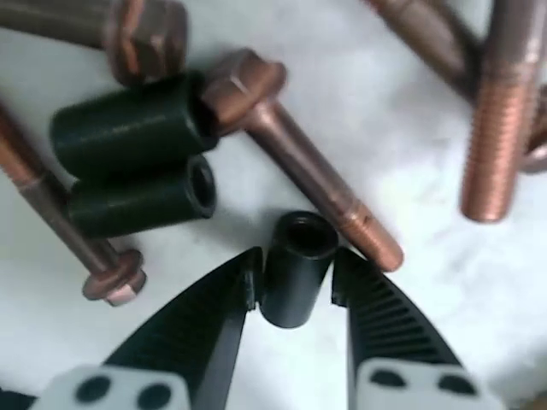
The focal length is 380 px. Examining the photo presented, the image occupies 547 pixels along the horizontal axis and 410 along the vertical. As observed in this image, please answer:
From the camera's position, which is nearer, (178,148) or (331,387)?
(178,148)

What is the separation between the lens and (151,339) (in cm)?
9.0

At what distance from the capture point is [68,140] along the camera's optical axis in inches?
3.65

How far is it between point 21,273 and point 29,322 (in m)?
0.03

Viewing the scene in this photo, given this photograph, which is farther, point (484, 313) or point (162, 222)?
point (484, 313)

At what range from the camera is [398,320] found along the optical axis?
0.308 feet

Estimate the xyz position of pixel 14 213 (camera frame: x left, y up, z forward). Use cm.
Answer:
(8.4, -0.3, 12.2)

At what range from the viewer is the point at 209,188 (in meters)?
0.11

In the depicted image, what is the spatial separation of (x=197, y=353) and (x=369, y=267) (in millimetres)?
55

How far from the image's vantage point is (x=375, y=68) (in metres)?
0.10

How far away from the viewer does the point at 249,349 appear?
169 mm

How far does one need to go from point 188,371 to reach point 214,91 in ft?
0.20

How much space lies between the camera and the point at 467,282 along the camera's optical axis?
137 mm

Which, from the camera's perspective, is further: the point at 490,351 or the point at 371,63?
the point at 490,351

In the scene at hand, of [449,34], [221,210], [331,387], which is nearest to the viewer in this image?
[449,34]

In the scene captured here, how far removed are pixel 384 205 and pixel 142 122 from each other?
0.242 feet

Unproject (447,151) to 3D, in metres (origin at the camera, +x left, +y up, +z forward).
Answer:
(-0.046, 0.015, 0.107)

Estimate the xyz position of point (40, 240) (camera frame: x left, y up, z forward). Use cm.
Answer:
(8.1, -1.2, 13.0)

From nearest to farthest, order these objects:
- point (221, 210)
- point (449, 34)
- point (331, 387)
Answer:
point (449, 34) → point (221, 210) → point (331, 387)

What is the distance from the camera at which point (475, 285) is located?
0.14 m

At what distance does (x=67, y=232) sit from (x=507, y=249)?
5.43 inches

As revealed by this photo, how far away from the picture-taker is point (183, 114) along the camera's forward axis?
0.284 ft

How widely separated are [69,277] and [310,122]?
0.11m
